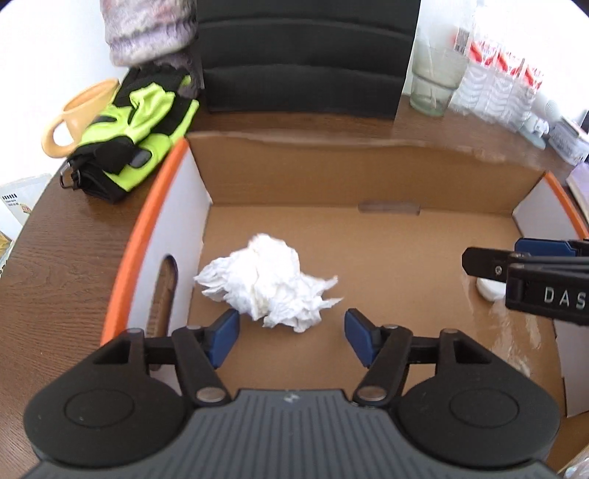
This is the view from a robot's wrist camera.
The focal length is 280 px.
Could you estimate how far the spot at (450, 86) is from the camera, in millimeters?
around 308 millimeters
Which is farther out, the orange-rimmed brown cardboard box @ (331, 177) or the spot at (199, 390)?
the orange-rimmed brown cardboard box @ (331, 177)
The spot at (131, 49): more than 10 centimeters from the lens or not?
yep
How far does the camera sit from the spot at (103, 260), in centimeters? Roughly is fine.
around 20 centimeters
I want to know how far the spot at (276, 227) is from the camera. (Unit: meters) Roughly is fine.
around 0.21 meters
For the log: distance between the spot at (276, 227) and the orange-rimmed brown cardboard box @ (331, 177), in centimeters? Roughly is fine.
around 6 centimeters
